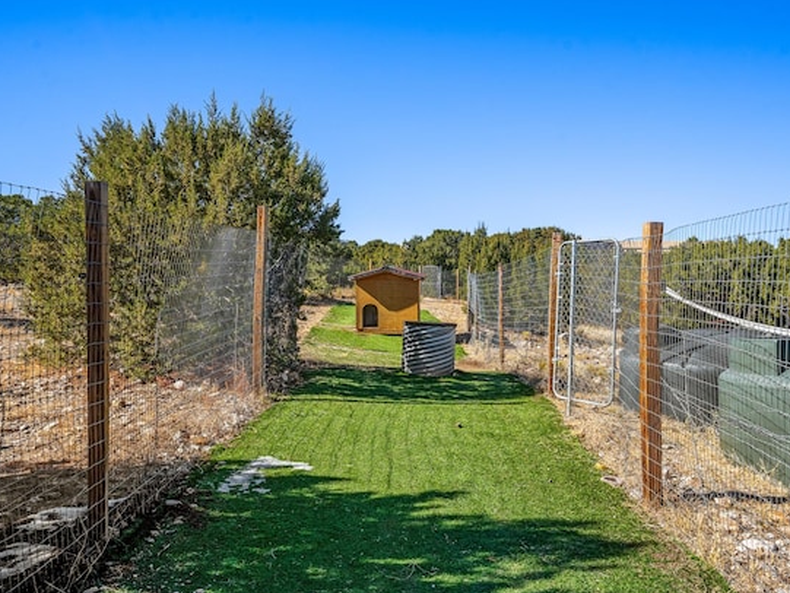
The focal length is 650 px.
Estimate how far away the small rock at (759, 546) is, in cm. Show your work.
Edge pixels: (738, 545), (777, 546)
True size ≈ 23.9 cm
Apparent size = √((777 − 738)² + (546 − 545)²) = 39 px
Depth = focal length × true size ÷ apparent size = 650 × 23.9 ÷ 39 = 398.3 cm
